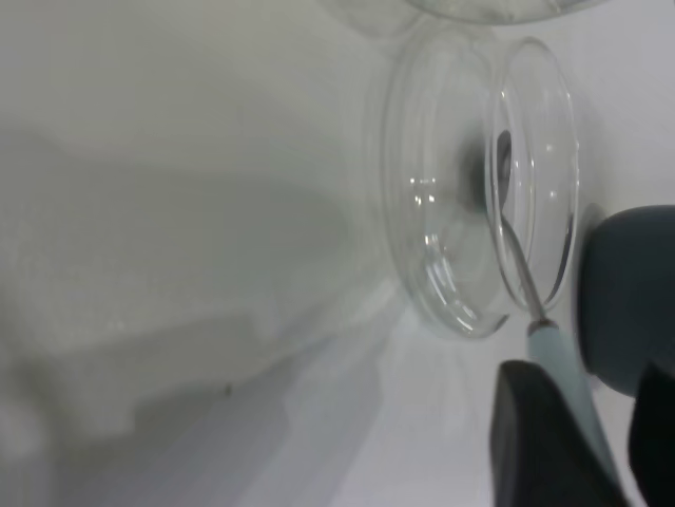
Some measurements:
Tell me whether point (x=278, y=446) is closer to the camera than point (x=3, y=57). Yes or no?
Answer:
no
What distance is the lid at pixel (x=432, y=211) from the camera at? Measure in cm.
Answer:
The depth is 18.5 centimeters.
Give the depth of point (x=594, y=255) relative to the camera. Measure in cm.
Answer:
I'd say 30.6 centimeters.
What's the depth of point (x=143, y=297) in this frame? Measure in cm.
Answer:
The depth is 10.3 centimeters.
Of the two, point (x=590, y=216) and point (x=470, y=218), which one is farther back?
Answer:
point (x=590, y=216)
